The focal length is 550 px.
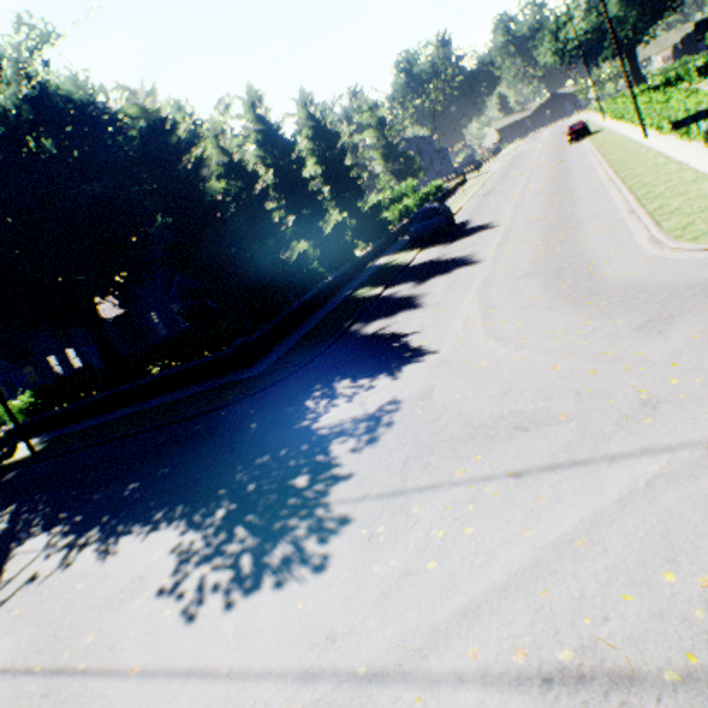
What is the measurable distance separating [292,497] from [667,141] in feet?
85.8

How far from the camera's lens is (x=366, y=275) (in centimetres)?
2647

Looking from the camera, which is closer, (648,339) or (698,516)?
(698,516)

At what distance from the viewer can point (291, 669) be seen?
535cm

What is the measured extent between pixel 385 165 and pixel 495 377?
7202 cm

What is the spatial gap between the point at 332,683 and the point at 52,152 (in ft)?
71.3

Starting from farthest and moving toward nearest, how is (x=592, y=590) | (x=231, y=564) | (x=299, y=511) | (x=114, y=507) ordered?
1. (x=114, y=507)
2. (x=299, y=511)
3. (x=231, y=564)
4. (x=592, y=590)

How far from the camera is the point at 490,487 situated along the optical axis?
6.71 metres

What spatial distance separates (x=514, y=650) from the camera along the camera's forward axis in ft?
15.0

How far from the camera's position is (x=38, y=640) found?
7717 millimetres

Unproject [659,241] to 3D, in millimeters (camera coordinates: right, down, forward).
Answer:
(6922, -2621, 12788)

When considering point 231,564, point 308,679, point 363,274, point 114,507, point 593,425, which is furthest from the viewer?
point 363,274

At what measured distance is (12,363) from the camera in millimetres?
35594

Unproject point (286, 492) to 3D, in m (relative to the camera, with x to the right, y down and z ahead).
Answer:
(-1.10, 2.15, 8.80)

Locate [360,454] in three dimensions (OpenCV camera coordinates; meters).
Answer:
(0.07, 1.58, 8.97)

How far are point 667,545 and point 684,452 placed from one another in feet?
4.46

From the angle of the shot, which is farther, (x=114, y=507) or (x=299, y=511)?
(x=114, y=507)

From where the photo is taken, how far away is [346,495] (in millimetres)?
7932

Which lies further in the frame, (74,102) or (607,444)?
(74,102)

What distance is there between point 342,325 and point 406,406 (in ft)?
27.8

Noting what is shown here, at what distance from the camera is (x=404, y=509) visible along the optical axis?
702cm

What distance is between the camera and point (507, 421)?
314 inches

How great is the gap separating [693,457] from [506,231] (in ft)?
58.6
